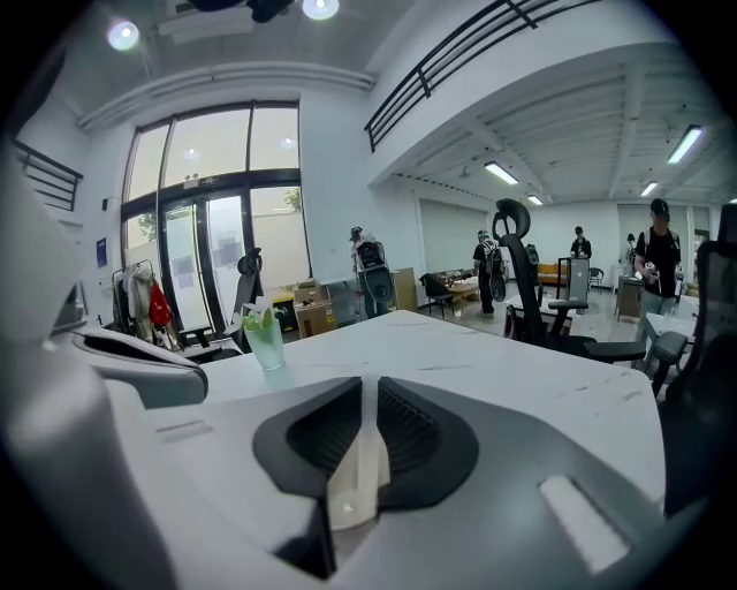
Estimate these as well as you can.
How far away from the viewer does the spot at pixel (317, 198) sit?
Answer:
~259 cm
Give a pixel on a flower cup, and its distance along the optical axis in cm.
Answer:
(264, 334), 33 cm
